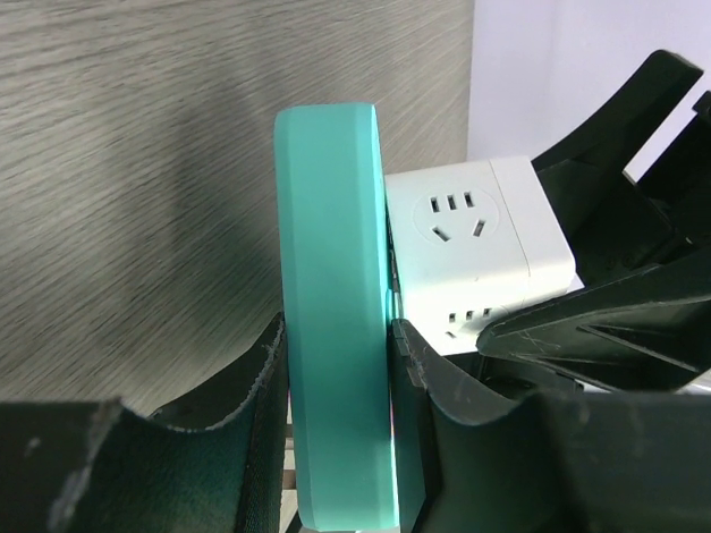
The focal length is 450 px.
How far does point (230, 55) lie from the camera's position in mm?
161

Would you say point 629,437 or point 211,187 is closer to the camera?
point 629,437

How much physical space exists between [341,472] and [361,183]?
0.086 meters

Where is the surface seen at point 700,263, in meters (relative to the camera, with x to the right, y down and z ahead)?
(0.114, -0.001, 0.146)

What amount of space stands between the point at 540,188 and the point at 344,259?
8.4 cm

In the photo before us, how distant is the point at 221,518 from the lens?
0.065 meters

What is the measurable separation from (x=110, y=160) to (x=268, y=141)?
7.7cm

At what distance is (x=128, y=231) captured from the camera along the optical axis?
0.436 feet

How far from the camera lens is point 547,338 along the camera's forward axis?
0.164 metres

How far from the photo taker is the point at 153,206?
0.140 metres

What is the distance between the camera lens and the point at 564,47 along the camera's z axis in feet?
1.715

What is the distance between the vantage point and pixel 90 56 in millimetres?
114

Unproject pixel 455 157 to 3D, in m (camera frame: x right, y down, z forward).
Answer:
(0.120, -0.132, 0.538)

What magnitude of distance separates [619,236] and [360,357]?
15.1cm

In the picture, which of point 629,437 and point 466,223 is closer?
point 629,437

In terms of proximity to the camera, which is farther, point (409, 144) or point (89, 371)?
point (409, 144)

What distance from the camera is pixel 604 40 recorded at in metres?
0.504

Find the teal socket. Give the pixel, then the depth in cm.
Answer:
[330, 256], 12.9 cm
